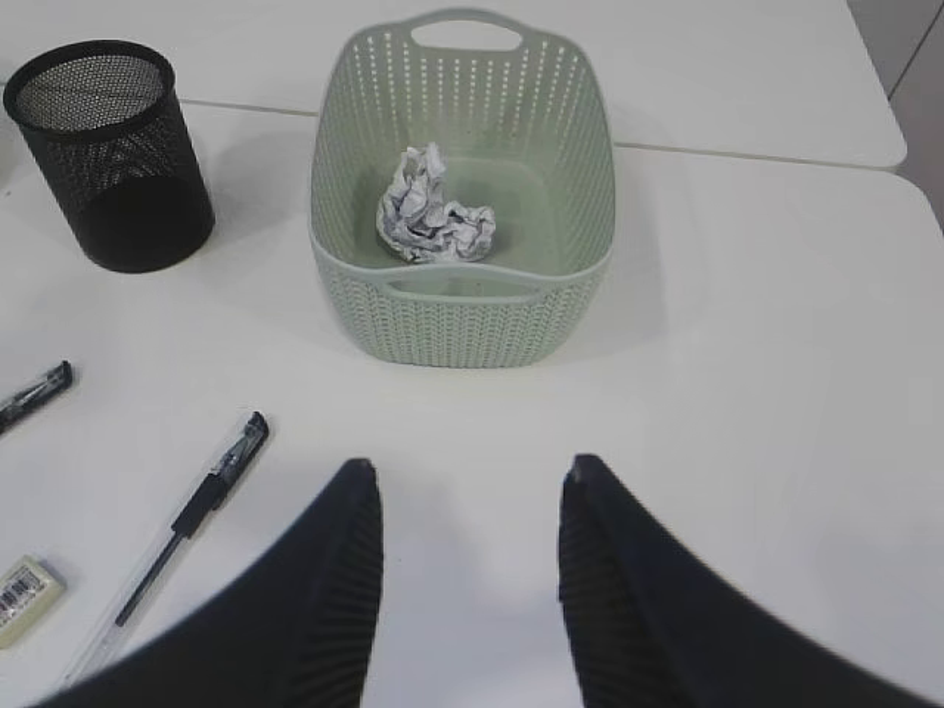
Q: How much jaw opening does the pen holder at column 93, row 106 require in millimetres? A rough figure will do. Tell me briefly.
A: About 79mm across.
